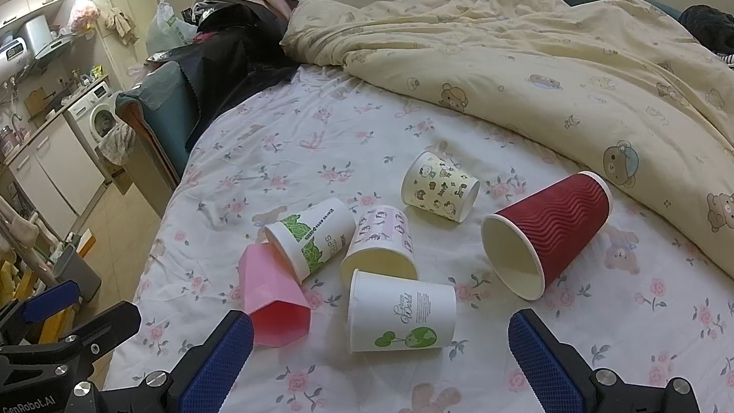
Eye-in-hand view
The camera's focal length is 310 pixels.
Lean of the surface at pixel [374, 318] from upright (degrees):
50
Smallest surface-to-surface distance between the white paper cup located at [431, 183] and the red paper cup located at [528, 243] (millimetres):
42
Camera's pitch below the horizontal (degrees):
42
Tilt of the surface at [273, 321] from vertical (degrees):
3
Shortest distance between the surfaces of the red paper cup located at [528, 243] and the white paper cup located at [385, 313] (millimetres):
61
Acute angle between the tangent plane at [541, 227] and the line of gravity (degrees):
73
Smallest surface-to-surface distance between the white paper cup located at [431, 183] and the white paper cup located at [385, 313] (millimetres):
102
